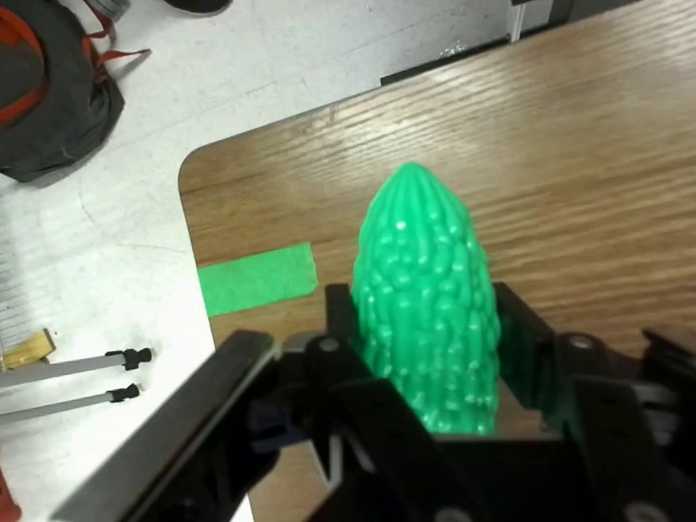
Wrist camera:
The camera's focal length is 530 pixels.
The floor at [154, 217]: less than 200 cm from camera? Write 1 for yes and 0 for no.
1

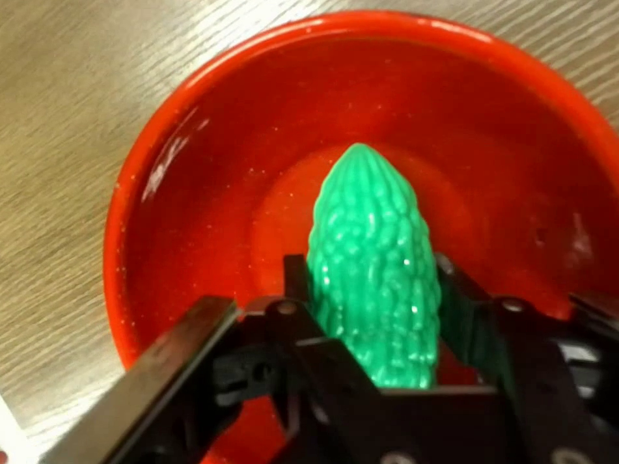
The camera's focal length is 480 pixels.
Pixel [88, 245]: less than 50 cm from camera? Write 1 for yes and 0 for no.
1

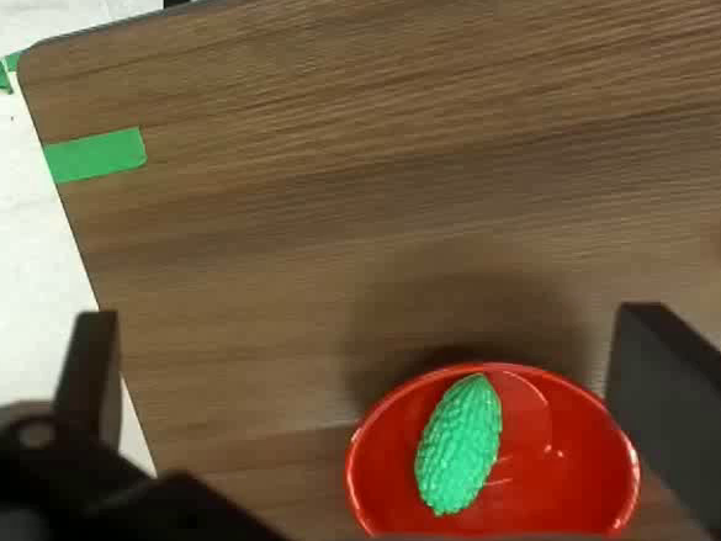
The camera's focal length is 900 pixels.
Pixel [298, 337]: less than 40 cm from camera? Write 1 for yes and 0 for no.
0

